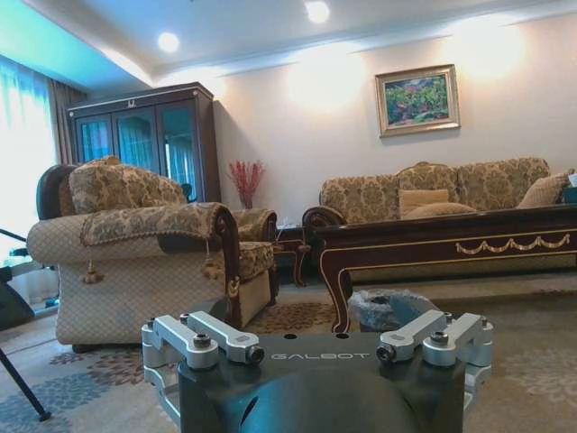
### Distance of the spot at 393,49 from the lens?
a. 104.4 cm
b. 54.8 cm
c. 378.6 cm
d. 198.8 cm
c

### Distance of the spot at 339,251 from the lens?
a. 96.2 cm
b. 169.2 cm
b

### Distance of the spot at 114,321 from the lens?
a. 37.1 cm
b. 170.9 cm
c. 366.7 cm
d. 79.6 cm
b

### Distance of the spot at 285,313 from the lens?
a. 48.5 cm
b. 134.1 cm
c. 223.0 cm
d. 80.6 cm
c

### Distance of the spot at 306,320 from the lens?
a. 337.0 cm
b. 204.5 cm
b

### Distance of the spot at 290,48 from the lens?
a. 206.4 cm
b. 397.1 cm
b

